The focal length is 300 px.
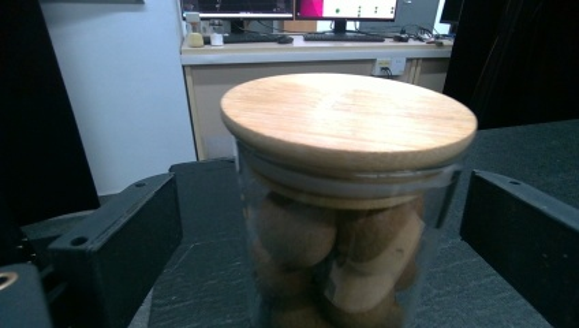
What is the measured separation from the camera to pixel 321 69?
59.22 inches

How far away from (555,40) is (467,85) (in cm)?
34.7

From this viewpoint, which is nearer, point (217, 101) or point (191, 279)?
point (191, 279)

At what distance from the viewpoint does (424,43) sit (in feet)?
5.340

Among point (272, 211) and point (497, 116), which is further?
point (497, 116)

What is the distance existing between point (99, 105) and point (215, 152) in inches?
21.99

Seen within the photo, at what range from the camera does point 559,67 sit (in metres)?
1.258

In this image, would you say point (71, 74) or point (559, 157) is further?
point (71, 74)

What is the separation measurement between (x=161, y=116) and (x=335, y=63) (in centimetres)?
88.7

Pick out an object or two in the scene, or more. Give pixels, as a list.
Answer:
- loose-looking wooden lid [348, 116]
- jar [348, 226]

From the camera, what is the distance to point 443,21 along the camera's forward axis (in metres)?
1.917

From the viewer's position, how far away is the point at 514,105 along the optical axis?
1.431 metres

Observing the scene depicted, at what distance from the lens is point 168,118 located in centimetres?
139.4

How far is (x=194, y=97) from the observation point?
1416 millimetres

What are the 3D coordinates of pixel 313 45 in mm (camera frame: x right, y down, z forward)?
(118, -591, 1476)

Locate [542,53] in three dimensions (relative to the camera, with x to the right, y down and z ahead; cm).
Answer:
(111.1, -48.4, 129.2)

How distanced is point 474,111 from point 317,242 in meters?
1.651

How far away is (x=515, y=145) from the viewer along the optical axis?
524 mm
